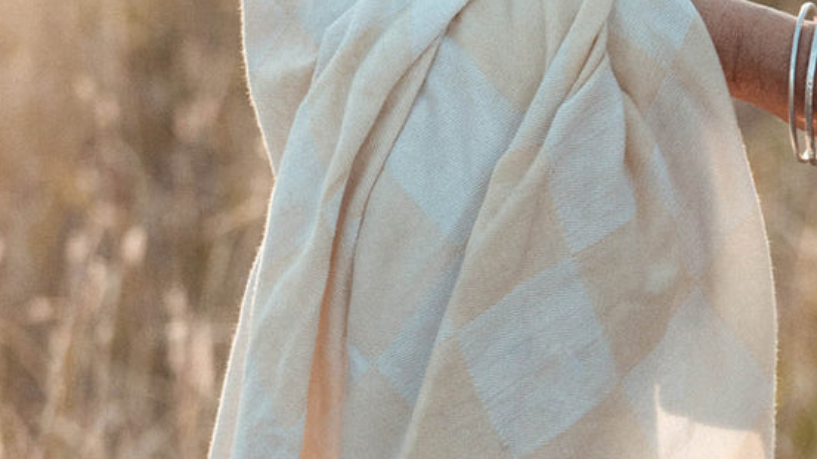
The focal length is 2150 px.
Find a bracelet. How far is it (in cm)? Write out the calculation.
Pixel: (808, 135)
Opposite edges: (802, 161), (811, 2)
Apparent span = sqrt((811 - 802)^2 + (161 - 2)^2) = 159 px
Real span ≈ 6.7 cm
Distance = focal length * real span / apparent span = 2150 * 6.7 / 159 = 90.6 cm
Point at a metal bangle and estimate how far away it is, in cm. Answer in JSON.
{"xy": [810, 83], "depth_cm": 88.1}
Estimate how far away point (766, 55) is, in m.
0.899
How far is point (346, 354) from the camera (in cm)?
92.6
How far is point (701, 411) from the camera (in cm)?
94.8
